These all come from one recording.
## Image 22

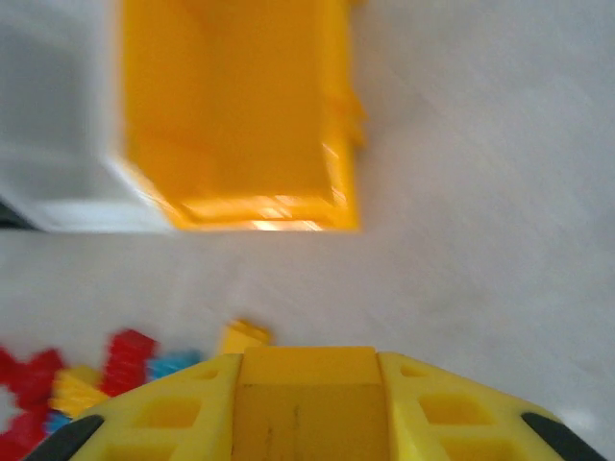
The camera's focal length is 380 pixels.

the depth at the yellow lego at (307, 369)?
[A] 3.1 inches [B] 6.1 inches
A

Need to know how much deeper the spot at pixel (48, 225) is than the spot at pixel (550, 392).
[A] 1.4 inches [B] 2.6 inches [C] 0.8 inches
B

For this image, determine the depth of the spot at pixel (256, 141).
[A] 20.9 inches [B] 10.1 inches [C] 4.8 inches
B

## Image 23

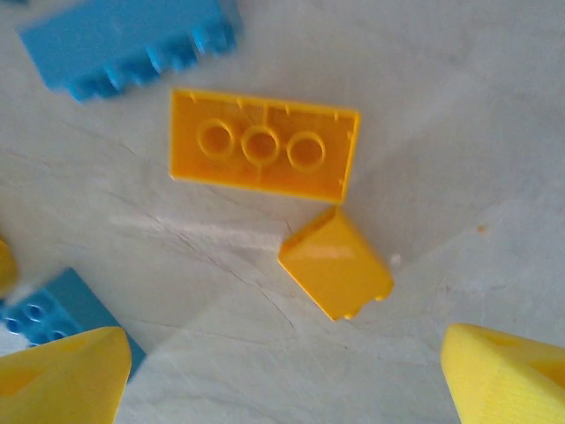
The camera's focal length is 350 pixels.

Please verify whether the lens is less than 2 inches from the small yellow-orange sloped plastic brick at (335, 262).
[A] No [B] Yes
A

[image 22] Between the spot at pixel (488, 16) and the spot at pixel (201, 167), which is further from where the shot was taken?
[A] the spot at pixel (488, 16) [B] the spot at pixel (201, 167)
B

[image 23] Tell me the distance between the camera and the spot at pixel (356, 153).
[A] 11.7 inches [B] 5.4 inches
B

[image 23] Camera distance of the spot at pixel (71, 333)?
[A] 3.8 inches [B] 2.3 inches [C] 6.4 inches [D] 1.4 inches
C

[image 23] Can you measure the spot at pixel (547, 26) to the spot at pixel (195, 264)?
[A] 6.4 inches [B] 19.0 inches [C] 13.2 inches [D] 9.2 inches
A

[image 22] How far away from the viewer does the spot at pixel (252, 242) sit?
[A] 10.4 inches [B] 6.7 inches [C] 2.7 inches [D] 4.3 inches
A

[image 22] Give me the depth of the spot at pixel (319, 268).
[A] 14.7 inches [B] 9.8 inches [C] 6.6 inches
B

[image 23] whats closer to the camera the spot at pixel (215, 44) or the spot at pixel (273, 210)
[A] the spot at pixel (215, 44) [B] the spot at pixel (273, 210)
A

